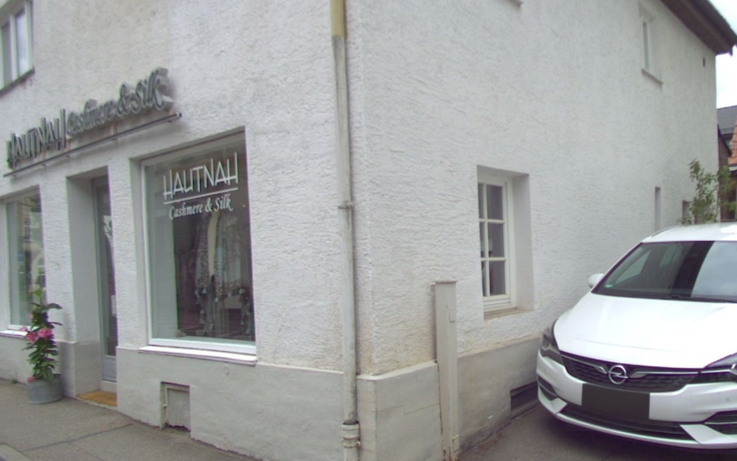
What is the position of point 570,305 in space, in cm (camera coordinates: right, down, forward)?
(163, 58, 463)

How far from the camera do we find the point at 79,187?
22.0 ft

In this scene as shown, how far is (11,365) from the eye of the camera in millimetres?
7687

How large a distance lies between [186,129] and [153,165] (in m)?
1.04

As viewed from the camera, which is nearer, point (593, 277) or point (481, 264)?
point (481, 264)

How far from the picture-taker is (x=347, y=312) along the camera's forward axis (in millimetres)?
3599

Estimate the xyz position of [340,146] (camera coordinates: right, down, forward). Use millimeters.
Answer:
(-162, -489, 3667)

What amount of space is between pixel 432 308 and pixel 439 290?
15cm

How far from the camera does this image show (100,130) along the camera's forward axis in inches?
233

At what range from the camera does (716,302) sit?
3.89 meters

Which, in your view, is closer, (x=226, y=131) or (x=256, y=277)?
(x=256, y=277)

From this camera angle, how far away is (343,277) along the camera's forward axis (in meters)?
3.72

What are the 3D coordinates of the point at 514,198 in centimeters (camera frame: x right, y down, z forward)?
(130, -28, 519)

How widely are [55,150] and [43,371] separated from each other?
2.28 meters

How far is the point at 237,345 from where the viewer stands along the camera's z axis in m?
7.87

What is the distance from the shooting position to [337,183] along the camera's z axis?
3.83 meters

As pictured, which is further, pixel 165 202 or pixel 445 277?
pixel 165 202

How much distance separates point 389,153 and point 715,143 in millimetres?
8570

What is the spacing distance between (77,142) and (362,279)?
4044 mm

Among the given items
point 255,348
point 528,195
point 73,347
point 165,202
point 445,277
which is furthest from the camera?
point 255,348

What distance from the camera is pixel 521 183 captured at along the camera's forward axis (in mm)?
5168

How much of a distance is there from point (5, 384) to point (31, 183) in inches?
94.2

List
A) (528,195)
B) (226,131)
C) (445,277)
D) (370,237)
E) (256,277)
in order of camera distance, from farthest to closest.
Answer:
(528,195)
(226,131)
(256,277)
(445,277)
(370,237)
